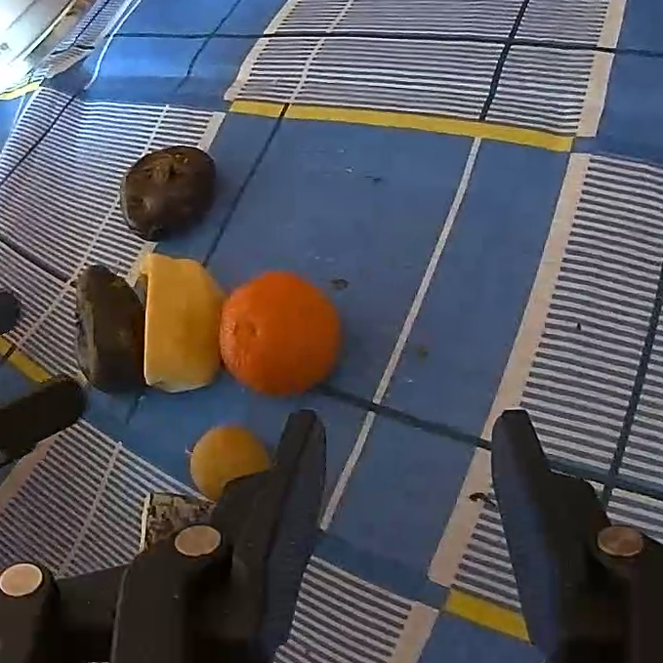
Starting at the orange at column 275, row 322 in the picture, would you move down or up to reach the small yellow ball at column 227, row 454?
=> Down
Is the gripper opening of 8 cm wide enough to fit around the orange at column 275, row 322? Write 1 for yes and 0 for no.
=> 1
